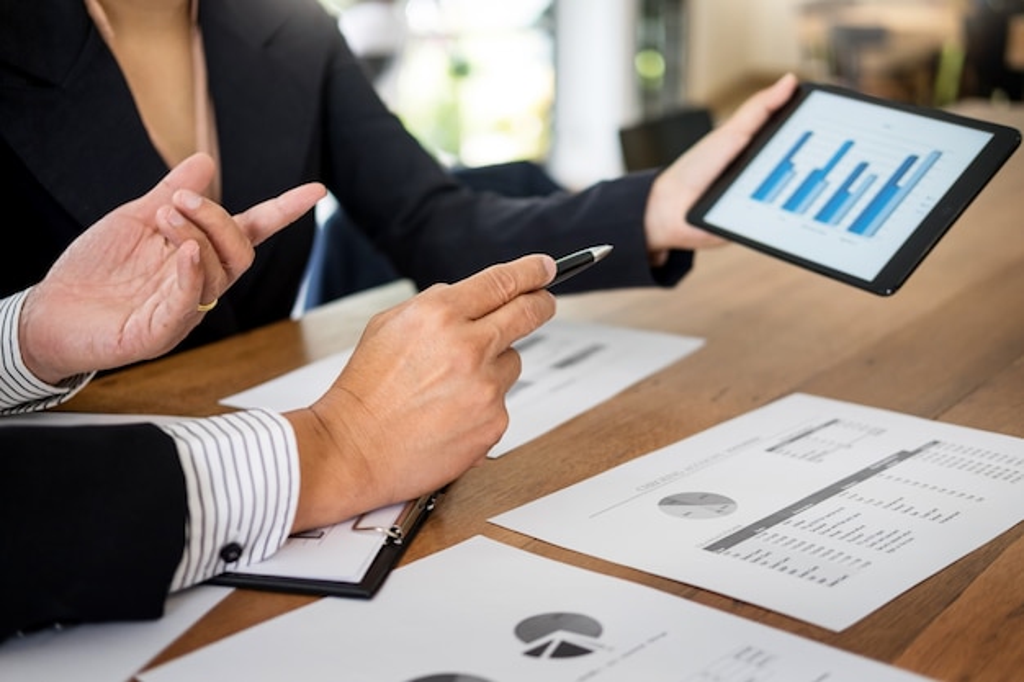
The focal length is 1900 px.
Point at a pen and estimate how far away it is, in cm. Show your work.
Location: (578, 262)
Edge pixels: (548, 285), (609, 246)
Size in the image = √((609 - 548)² + (285 - 246)²) = 72 px
Physical size ≈ 4.0 cm
Depth = focal length × physical size / size in the image = 1900 × 4.0 / 72 = 105.6 cm
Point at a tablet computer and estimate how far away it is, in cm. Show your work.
Location: (854, 185)
Edge pixels: (687, 215), (1011, 152)
Size in the image = √((1011 - 687)² + (215 - 152)²) = 330 px
Physical size ≈ 20.7 cm
Depth = focal length × physical size / size in the image = 1900 × 20.7 / 330 = 119.2 cm
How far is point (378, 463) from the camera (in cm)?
98.0
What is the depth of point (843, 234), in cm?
117.9
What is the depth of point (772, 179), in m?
1.243
